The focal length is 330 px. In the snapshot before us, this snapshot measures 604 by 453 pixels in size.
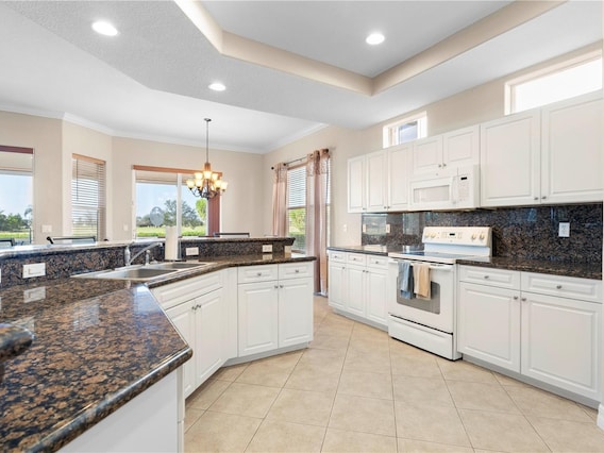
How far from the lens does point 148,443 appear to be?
758mm

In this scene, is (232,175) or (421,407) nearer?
(421,407)

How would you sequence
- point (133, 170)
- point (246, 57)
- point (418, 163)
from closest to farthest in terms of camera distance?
point (246, 57) < point (418, 163) < point (133, 170)

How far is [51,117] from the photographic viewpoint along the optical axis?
4874 mm

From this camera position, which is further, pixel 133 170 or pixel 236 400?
pixel 133 170

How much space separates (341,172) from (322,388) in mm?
3422

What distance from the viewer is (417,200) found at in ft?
11.9

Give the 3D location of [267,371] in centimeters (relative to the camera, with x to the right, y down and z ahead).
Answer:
(-29, 120, 275)

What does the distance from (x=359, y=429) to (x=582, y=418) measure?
1397mm

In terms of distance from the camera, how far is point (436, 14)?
8.38ft

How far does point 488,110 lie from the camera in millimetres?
3288

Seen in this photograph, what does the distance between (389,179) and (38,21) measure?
3.44 metres

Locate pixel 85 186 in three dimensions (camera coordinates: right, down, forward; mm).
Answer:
(-3576, -659, 5498)

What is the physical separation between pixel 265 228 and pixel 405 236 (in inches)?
149

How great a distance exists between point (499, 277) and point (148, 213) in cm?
585

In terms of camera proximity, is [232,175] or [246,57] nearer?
[246,57]

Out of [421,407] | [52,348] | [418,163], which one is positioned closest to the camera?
[52,348]

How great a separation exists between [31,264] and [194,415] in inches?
51.9

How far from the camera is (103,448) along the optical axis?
650 mm

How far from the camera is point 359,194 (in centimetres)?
447

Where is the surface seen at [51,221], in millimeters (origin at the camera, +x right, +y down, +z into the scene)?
(-3650, -69, 4850)

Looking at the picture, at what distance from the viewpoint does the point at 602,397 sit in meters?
2.00

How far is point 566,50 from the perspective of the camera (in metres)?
2.70
